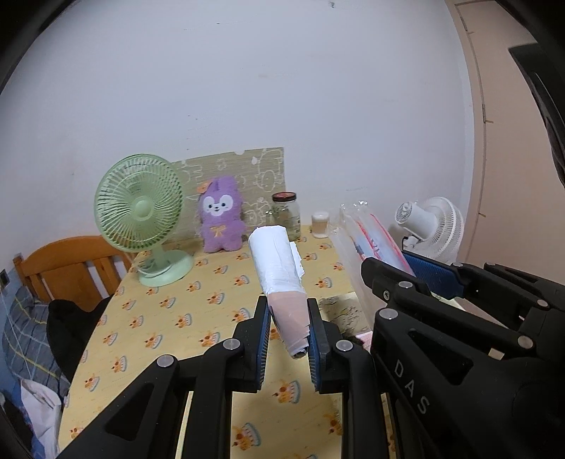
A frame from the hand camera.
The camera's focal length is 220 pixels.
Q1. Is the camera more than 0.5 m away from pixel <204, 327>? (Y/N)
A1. N

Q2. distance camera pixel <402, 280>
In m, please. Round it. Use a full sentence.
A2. The depth at pixel <402, 280> is 0.10 m.

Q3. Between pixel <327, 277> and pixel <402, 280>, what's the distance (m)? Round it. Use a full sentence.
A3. A string stretched from pixel <327, 277> to pixel <402, 280> would measure 0.39 m.

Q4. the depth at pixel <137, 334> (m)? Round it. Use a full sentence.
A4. From the look of it, pixel <137, 334> is 0.33 m from the camera.

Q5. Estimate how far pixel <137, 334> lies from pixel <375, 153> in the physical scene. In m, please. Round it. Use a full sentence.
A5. The distance from pixel <375, 153> to pixel <137, 334> is 0.90 m.

